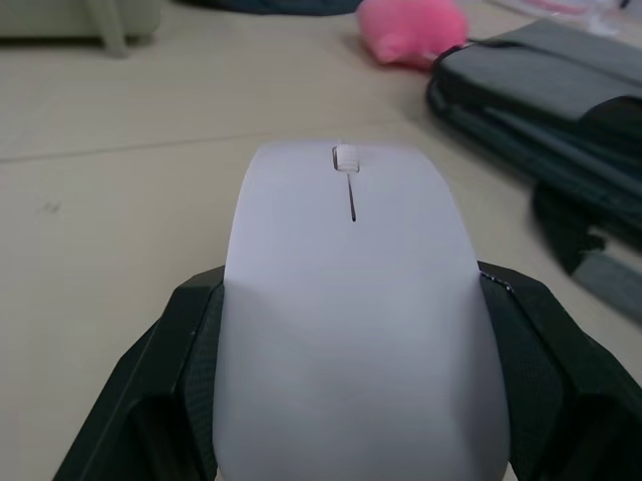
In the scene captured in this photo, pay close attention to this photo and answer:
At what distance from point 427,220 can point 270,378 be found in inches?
2.04

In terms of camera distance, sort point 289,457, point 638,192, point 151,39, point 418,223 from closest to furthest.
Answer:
point 289,457 < point 418,223 < point 638,192 < point 151,39

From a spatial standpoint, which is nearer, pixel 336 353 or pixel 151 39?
pixel 336 353

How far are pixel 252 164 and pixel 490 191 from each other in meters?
0.154

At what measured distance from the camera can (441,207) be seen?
0.100 m

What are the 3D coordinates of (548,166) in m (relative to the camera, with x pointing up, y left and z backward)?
(0.042, -0.130, -0.222)

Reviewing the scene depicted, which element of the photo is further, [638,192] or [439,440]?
[638,192]

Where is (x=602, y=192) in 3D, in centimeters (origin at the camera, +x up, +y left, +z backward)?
(2.5, -14.9, -20.5)

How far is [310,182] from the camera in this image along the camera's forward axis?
104mm

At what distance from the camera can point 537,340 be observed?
0.212ft

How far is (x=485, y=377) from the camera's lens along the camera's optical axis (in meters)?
0.074

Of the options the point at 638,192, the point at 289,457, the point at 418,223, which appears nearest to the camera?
the point at 289,457

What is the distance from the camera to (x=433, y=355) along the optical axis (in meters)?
0.074

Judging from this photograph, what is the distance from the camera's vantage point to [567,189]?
0.216m

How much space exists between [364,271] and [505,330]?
2.9 cm

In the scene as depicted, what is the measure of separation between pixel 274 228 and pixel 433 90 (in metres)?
0.226

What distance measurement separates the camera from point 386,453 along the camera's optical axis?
68 millimetres

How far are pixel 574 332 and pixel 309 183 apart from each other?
6.6cm

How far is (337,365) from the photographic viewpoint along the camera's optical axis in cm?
7.3

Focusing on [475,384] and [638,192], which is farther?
[638,192]

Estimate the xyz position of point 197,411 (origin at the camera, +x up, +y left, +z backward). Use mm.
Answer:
(-28, 20, -64)

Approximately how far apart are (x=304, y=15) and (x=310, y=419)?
0.404m

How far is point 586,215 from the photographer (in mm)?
208
